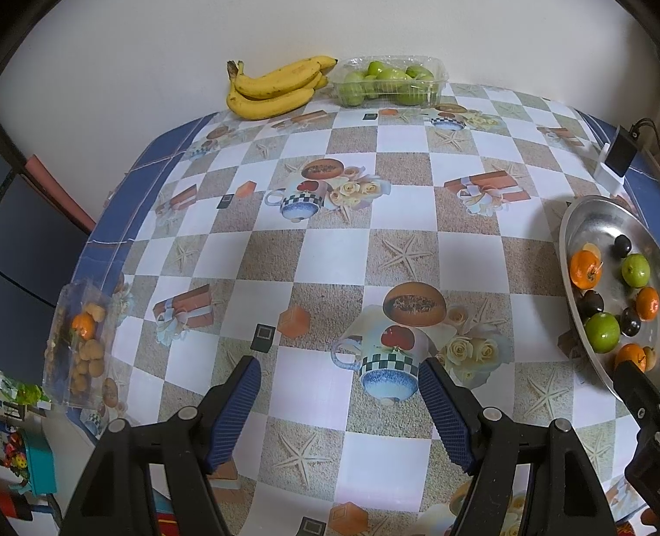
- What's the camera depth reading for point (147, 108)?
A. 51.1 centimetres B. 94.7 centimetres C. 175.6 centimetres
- A. 51.1 centimetres
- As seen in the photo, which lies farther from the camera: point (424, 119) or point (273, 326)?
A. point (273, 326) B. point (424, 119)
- B. point (424, 119)
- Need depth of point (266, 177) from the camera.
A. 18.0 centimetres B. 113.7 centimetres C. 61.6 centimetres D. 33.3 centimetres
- D. 33.3 centimetres
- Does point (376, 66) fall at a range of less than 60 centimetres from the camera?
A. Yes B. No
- A. Yes
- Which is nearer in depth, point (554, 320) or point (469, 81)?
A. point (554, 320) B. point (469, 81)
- A. point (554, 320)
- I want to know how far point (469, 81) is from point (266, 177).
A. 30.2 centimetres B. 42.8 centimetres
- B. 42.8 centimetres
